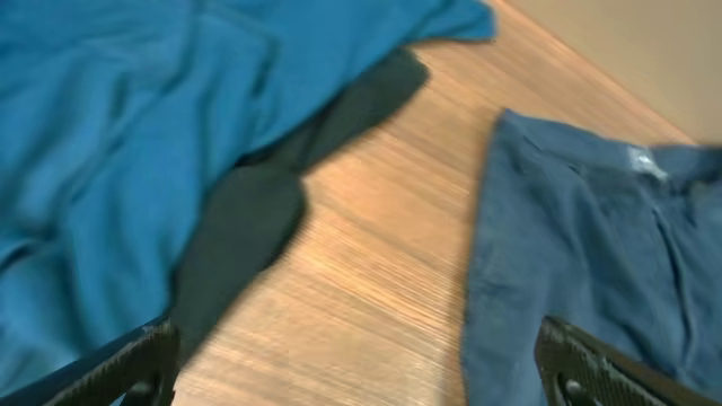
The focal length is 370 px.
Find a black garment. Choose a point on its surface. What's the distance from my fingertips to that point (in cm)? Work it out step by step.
Where the fingertips would meet: pixel (358, 333), depth ≈ 9.5 cm
Black garment: pixel (249, 223), depth ≈ 23.2 cm
Forward = object depth − fingertip depth = 23.2 − 9.5 = 13.7 cm
Right of the fingertips ≈ -7.0 cm
Down from the fingertips ≈ -2.1 cm
Total distance = √(forward² + right² + down²) = √(13.7² + (-7.0)² + (-2.1)²) = 15.5 cm
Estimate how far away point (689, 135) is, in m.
0.48
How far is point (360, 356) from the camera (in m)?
0.27
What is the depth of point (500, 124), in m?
0.36
